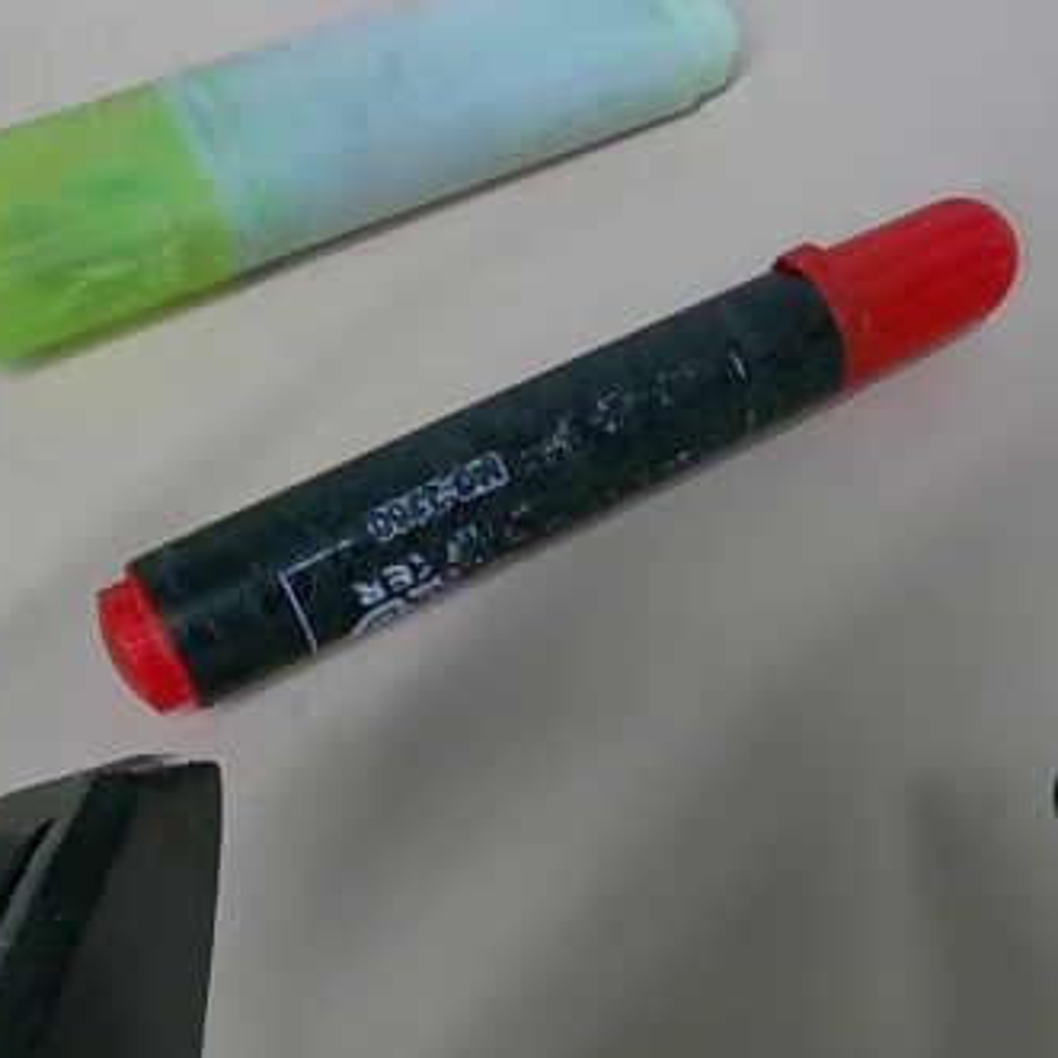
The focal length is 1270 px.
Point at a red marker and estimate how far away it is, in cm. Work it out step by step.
Position in the image: (554, 455)
Edge pixels: (531, 378), (597, 520)
Size in the image = sqrt((597 - 531)**2 + (520 - 378)**2) = 157 px
Physical size ~ 1.8 cm
Depth = focal length * physical size / size in the image = 1270 * 1.8 / 157 = 14.6 cm
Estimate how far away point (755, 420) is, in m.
0.148
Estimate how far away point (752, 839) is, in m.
0.135
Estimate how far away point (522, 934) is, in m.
0.129
